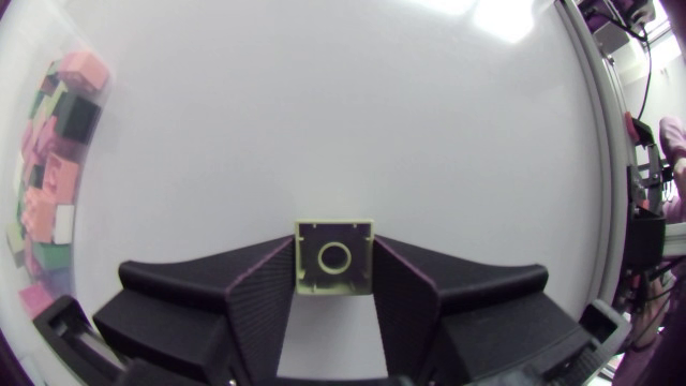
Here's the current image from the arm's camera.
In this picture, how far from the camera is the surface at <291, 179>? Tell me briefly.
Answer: 4.7 inches.
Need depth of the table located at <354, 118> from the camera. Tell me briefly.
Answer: Roughly 5.0 inches.
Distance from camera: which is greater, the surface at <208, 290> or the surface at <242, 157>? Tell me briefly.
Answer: Looks like the surface at <242, 157>.
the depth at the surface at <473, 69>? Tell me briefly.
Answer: 5.4 inches from the camera.
